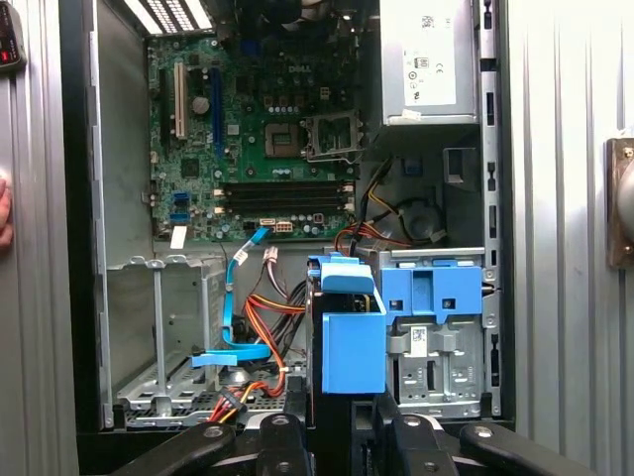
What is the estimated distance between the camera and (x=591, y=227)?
1.602ft

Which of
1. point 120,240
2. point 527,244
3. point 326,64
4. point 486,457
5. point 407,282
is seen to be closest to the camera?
point 486,457

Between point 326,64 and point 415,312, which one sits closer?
point 415,312

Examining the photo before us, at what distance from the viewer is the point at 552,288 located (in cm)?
49.1

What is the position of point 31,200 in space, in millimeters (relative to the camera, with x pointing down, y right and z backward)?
(-53, -356, -483)

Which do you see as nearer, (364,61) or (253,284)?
(364,61)

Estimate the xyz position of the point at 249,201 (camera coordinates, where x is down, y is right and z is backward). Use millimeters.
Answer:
(-49, -80, -461)

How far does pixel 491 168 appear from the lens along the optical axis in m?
0.315

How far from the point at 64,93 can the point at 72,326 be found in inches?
7.30

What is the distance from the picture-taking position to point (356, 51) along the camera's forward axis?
45.3 centimetres

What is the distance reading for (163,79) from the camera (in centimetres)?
45.4

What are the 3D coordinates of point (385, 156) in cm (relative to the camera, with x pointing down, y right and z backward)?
(-10.0, 7.9, -44.9)

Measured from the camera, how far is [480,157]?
323 mm

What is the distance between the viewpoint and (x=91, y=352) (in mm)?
312

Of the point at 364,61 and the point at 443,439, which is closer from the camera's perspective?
the point at 443,439

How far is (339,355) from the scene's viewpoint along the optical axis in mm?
122

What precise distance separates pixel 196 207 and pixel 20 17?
12.89 inches

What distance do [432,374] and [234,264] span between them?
0.737 feet

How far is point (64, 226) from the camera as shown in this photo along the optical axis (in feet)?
1.583

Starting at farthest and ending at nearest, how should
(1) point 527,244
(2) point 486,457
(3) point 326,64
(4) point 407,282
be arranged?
(1) point 527,244 → (3) point 326,64 → (4) point 407,282 → (2) point 486,457

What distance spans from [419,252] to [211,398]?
216 mm

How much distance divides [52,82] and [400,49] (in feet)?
1.408

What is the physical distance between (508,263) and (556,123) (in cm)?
28.0
